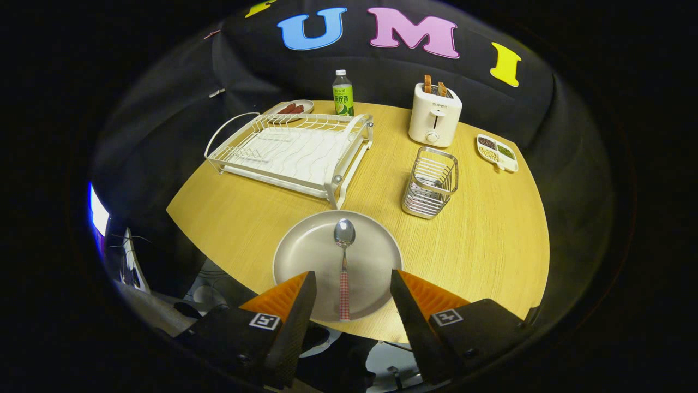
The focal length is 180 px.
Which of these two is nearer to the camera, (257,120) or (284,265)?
(284,265)

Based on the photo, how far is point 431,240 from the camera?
0.914ft

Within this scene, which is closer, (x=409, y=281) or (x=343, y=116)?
(x=409, y=281)

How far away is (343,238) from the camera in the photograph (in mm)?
278

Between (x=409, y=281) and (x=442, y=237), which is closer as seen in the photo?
(x=409, y=281)

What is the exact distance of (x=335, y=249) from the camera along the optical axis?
28.0 centimetres

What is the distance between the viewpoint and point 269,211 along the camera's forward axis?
1.126 ft

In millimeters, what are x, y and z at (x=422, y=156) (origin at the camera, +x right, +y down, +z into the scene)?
(176, -138, 417)

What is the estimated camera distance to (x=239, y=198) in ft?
1.225

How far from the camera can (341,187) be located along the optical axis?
0.335 metres

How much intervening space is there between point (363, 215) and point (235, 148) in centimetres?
51.0

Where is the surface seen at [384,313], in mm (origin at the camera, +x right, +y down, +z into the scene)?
(45, 184, 213)

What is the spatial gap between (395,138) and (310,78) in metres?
0.587

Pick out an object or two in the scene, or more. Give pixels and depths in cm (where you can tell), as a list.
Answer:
- white wire dish rack (291, 149)
- white toaster (435, 114): 33.3 cm
- green bottle (343, 94): 43.2 cm
- divided snack tray (496, 153): 39.2 cm
- metal spoon (344, 256): 26.7 cm
- pale grey round plate (316, 251): 27.9 cm

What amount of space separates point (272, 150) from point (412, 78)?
0.624 metres

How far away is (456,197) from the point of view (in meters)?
0.330

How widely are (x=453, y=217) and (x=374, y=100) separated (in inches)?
26.50

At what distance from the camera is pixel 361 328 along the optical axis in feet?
0.659
